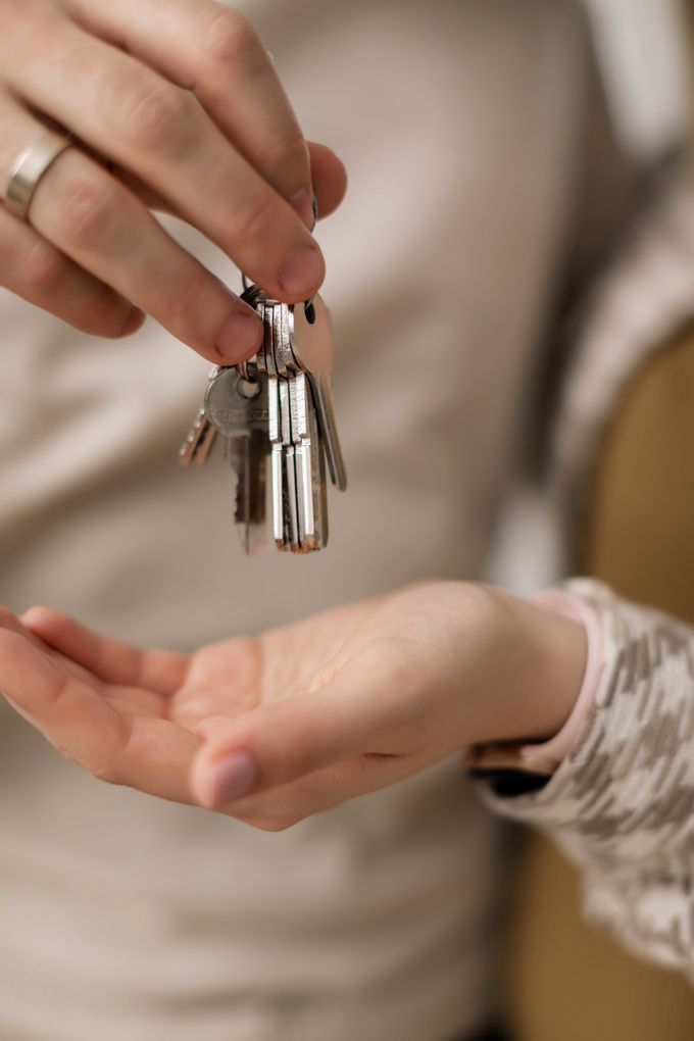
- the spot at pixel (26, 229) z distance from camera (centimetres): 30.9
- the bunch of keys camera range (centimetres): 32.3
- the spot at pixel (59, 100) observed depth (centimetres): 29.7
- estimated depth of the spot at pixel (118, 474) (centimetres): 45.9
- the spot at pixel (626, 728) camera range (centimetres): 35.1
